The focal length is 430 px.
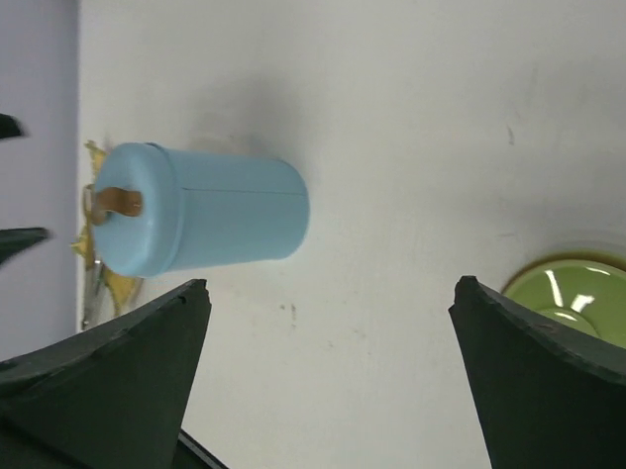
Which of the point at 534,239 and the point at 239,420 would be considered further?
the point at 239,420

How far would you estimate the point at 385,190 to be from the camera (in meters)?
0.360

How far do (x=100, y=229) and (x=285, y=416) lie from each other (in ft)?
0.874

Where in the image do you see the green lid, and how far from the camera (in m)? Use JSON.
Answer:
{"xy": [606, 312], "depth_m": 0.244}

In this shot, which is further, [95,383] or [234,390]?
[234,390]

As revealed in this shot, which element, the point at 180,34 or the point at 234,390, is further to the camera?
the point at 180,34

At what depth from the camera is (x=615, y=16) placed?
0.243 meters

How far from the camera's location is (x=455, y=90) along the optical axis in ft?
1.031

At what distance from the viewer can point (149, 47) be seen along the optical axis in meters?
0.632

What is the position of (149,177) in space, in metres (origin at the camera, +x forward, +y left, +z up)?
(0.313, 0.117, 0.041)

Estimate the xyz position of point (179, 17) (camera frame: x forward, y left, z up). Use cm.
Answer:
(57.1, 17.5, 28.6)

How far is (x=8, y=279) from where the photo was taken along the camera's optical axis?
0.831m

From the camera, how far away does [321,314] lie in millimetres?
418

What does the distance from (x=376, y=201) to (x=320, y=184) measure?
0.068 metres

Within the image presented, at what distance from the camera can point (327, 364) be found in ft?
1.360

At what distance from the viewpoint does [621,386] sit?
60 millimetres

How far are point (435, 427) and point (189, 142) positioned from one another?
0.442 meters

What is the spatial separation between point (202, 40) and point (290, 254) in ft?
0.993
